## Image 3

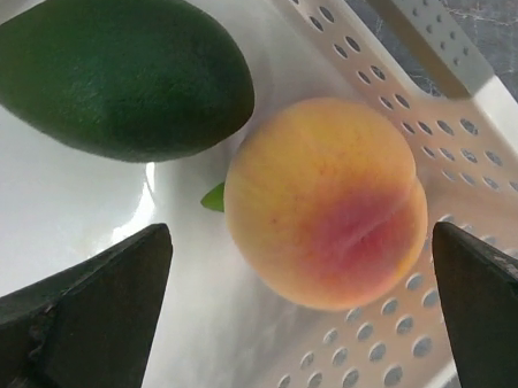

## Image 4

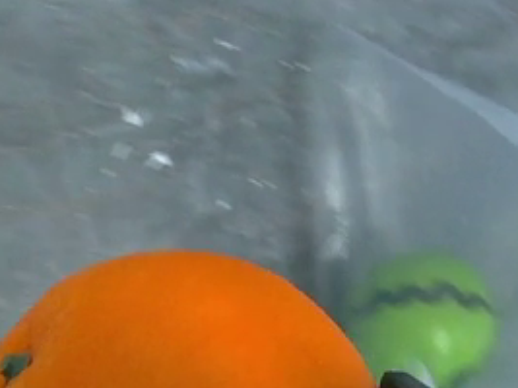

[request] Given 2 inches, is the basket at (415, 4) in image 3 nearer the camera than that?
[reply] no
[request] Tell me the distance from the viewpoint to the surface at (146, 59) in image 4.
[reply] about 14.8 inches
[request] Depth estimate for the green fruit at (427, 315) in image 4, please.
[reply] about 15.9 inches
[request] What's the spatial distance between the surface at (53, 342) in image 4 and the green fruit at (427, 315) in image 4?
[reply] about 12.4 inches
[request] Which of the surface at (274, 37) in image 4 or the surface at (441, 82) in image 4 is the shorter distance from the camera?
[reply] the surface at (274, 37) in image 4
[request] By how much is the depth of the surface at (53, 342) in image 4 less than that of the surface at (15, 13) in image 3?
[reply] 2.7 inches
